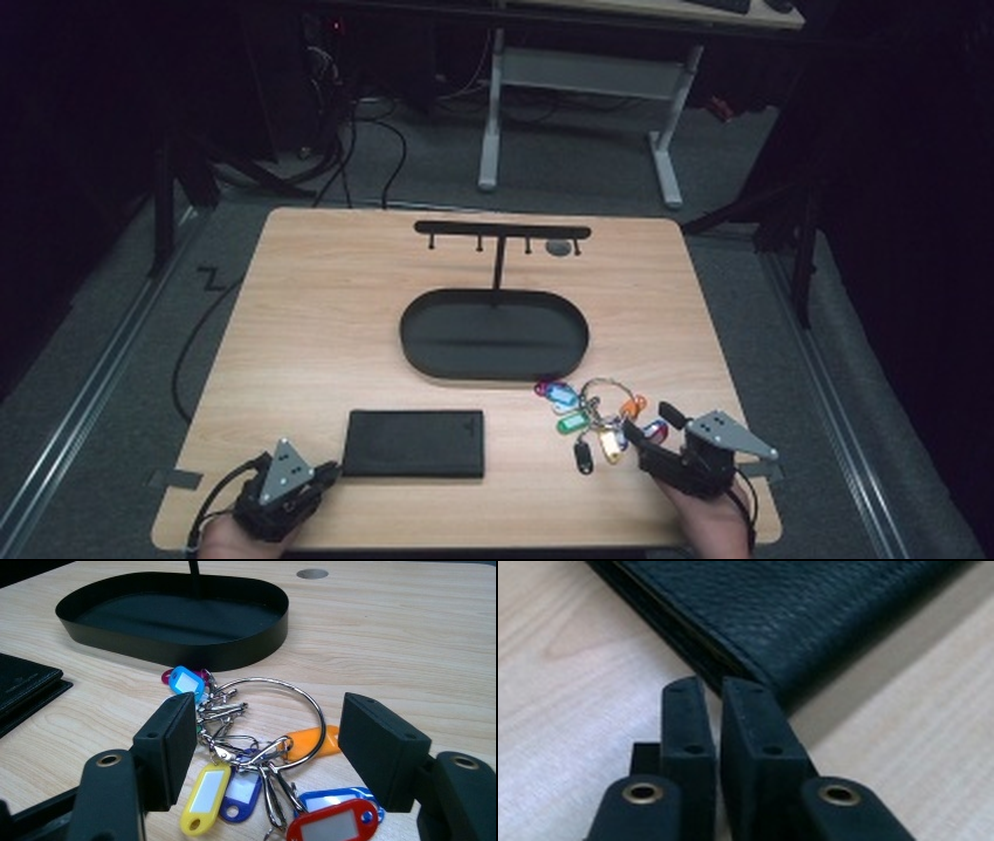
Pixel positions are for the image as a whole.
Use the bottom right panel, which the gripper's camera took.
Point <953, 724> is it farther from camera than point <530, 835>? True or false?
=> True.
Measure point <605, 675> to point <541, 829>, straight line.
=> distance from point <605, 675> to point <541, 829> is roughly 4.2 centimeters
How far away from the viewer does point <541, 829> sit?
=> In camera coordinates, point <541, 829> has a depth of 10.2 centimeters.
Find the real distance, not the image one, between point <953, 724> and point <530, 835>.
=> The estimated distance from point <530, 835> to point <953, 724> is 10.2 centimeters.
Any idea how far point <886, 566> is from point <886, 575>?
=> Point <886, 575> lies at a distance from point <886, 566> of about 0.3 centimeters.
